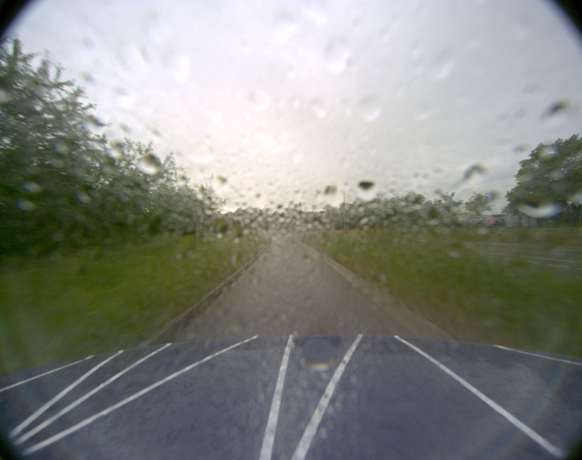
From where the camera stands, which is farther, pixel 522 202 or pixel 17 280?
pixel 522 202

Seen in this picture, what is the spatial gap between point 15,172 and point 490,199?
43.4 meters

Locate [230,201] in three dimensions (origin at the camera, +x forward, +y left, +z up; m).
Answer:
(24.13, 7.32, 3.62)

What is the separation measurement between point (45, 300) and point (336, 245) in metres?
11.7

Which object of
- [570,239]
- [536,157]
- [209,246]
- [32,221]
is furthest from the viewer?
[536,157]

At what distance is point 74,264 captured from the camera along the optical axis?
4.71 m

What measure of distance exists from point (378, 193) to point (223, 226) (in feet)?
184

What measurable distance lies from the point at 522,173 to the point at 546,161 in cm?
204

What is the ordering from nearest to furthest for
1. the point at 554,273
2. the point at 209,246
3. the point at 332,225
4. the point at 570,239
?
the point at 554,273 → the point at 209,246 → the point at 570,239 → the point at 332,225

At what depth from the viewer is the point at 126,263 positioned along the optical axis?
19.2 ft

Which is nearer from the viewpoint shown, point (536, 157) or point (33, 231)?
point (33, 231)

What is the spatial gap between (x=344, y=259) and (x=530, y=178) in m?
28.7

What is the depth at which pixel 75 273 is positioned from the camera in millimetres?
4346

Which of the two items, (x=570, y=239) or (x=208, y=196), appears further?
(x=208, y=196)

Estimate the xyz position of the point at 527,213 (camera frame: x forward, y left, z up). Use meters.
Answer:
(25.48, -29.40, 2.39)

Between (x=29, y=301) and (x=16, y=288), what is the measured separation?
49 centimetres

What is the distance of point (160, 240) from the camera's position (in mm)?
16417

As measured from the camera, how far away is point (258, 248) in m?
15.0

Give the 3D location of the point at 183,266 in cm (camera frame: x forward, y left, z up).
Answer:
(638, 340, -105)

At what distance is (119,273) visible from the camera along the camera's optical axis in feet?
14.8

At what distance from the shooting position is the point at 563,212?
24567 millimetres

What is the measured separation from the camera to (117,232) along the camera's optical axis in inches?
502

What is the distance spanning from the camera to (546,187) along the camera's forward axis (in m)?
22.1
